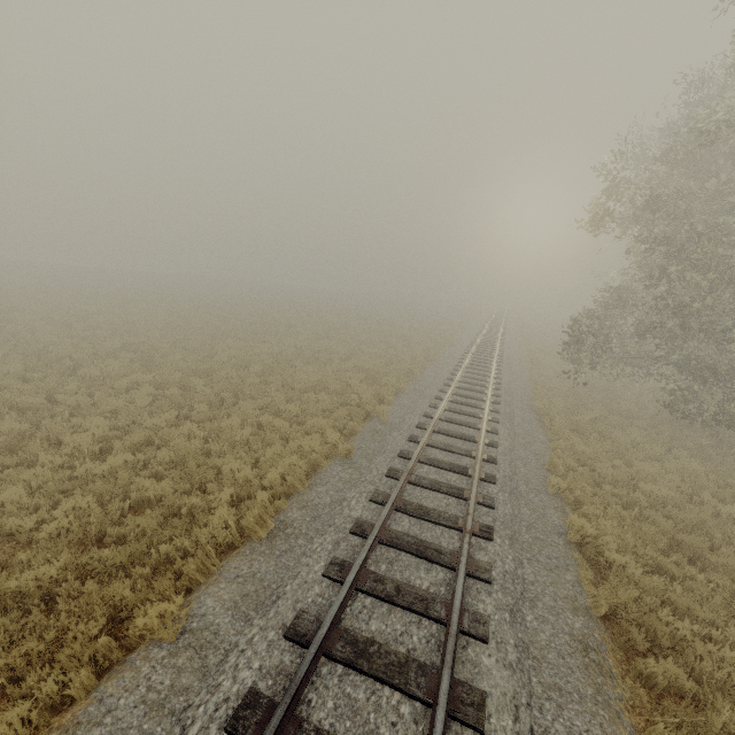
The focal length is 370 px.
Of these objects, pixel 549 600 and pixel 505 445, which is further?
pixel 505 445

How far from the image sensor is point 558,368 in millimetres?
25406

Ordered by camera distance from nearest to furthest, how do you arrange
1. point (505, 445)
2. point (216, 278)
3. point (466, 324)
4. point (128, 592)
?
point (128, 592) < point (505, 445) < point (466, 324) < point (216, 278)

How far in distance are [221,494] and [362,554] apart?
133 inches

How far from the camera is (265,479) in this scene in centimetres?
816

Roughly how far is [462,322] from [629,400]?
2522cm

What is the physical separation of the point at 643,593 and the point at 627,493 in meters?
4.41

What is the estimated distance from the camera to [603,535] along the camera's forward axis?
7.65m

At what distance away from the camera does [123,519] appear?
23.3 ft

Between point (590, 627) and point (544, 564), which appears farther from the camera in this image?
point (544, 564)

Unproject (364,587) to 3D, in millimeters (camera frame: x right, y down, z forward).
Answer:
(-43, 3308, 5527)

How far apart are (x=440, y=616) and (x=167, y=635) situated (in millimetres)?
3598

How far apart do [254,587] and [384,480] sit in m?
3.69

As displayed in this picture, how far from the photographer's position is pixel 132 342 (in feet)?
57.0

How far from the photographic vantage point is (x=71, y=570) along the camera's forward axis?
567cm

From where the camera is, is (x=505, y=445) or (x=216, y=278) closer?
(x=505, y=445)

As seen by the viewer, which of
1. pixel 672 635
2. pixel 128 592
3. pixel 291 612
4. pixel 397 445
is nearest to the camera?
pixel 291 612

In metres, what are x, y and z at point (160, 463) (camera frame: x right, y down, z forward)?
(-5.04, 2.33, 8.93)

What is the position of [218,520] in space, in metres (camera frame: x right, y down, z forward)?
(-2.81, 2.90, 6.95)

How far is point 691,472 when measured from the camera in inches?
446

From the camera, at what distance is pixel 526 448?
37.7 ft

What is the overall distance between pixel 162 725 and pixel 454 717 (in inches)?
122
